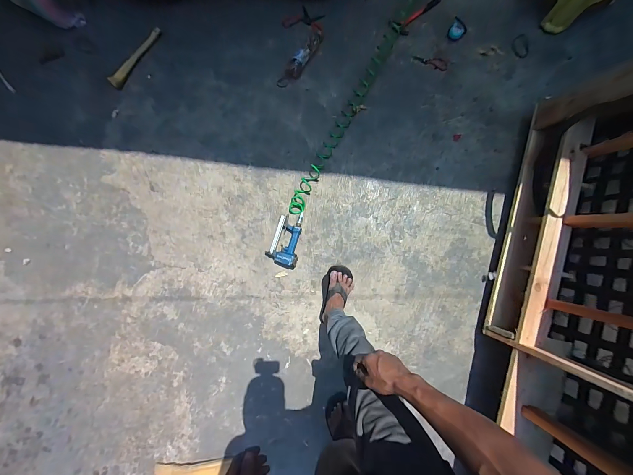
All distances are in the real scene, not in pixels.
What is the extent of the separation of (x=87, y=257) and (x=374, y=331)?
127.2cm

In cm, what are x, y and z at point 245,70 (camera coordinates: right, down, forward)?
(-35.5, -83.8, 136.3)

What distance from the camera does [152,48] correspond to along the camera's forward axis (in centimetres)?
127.5

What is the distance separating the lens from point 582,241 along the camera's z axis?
3.359 ft

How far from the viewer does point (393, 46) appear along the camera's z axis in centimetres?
121.5

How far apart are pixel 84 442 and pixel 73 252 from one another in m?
0.777

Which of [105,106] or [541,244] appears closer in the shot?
[541,244]

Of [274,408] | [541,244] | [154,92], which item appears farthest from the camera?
[154,92]

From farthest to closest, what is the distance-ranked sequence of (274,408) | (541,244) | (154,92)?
(154,92) > (274,408) > (541,244)

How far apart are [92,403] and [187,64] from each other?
1.566m

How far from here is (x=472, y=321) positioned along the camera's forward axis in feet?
3.704

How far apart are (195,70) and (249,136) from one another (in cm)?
40.7

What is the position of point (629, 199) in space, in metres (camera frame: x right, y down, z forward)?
(1.080, -0.130, 0.936)

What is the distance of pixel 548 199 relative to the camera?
0.974 meters

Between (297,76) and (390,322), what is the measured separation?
1153 mm

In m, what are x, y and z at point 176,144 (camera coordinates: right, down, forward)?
(-0.647, -0.432, 1.255)

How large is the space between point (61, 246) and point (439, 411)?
153.0cm

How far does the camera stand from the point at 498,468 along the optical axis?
34.8 cm

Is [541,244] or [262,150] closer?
[541,244]

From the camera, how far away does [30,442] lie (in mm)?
1074

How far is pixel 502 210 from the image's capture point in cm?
115.2

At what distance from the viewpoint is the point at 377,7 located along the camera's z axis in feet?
3.907

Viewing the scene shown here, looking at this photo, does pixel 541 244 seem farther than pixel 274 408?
No
